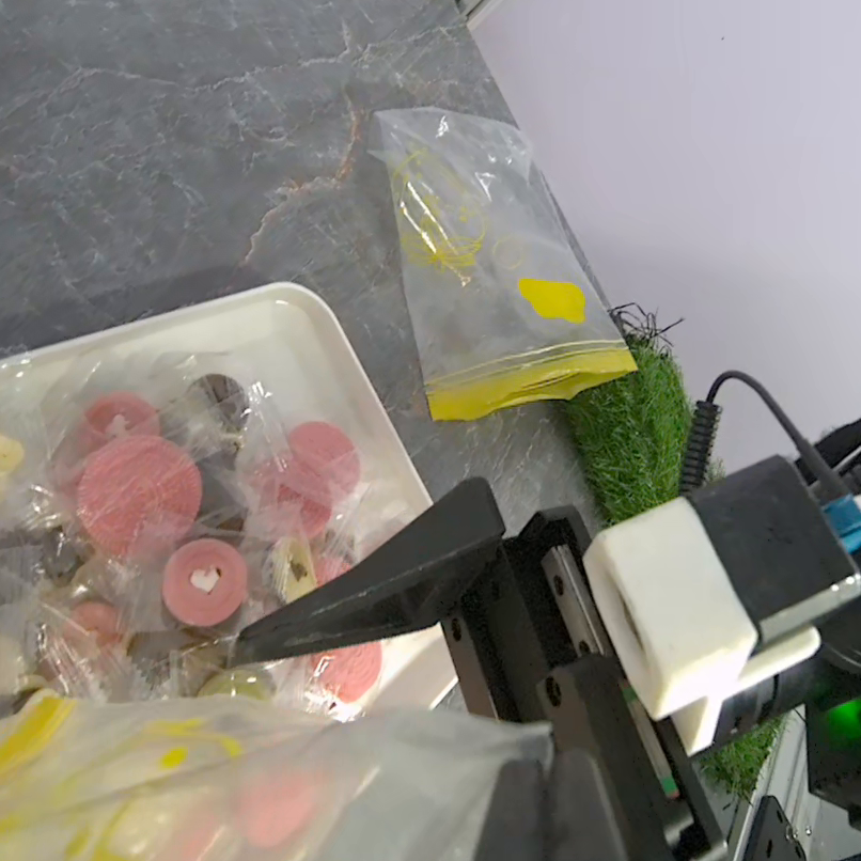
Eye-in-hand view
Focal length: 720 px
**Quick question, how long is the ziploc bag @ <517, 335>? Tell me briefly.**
Somewhere around 20.1cm.

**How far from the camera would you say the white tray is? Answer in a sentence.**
I'd estimate 40.1cm.

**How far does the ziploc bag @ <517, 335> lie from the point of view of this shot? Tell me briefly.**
Estimated at 48.3cm.

